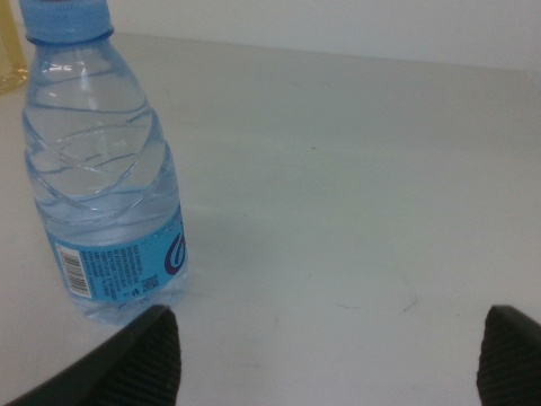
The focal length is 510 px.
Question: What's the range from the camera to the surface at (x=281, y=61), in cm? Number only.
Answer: 57.9

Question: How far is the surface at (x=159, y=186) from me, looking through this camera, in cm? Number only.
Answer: 24.7

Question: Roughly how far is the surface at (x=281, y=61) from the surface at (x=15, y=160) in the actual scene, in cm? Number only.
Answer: 29.7

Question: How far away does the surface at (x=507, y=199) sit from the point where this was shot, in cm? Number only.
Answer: 38.6

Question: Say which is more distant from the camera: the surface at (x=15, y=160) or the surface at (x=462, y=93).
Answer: surface at (x=462, y=93)

